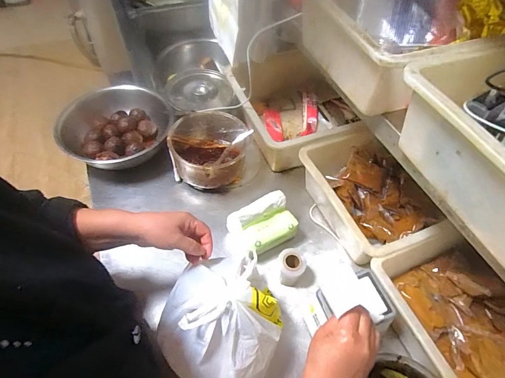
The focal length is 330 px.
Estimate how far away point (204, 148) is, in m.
0.71
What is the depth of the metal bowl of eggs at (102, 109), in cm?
80.8
